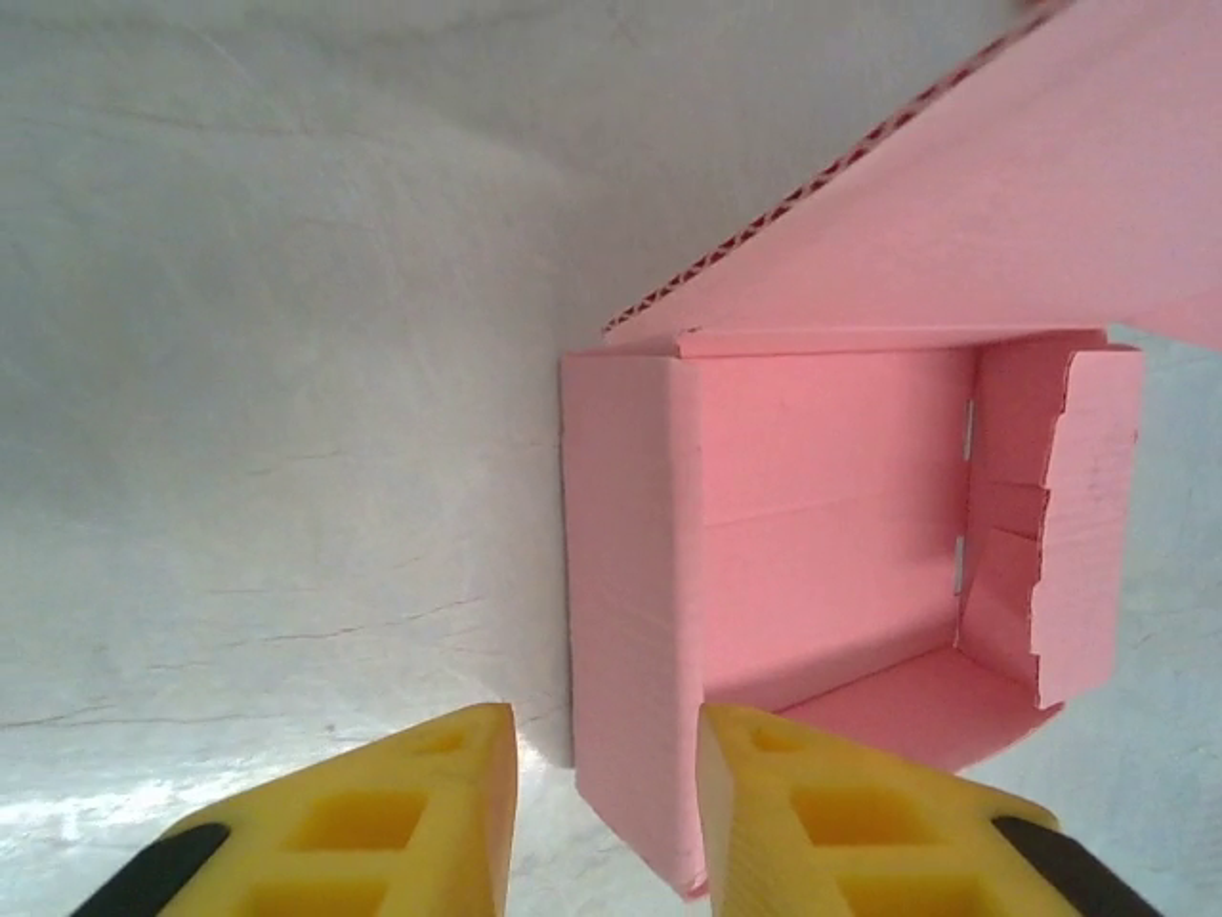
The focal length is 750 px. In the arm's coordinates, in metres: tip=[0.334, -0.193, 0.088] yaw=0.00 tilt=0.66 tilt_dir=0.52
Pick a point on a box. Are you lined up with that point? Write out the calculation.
Box: pixel (631, 574)
Where the gripper would land if lowered straight down: (409, 596)
Error right in the picture: about 0.033 m
Error up in the picture: about 0.006 m
Picture right, in the arm's axes = (cos(yaw), sin(yaw)) = (cos(0.00), sin(0.00)) = (1.000, 0.000)
Picture up, in the arm's axes = (-sin(yaw), cos(yaw)) = (0.000, 1.000)
Move = error right * picture right + error up * picture up = 0.033 * (1.000, 0.000) + 0.006 * (0.000, 1.000) = (0.033, 0.006) m
New position = tip + move = (0.334, -0.193) + (0.033, 0.006) = (0.367, -0.187) m
Length of the move = sqrt(0.033^2 + 0.006^2) = 0.034 m
Lined up (within 0.02 m)? 0.034 >= 0.02, so no
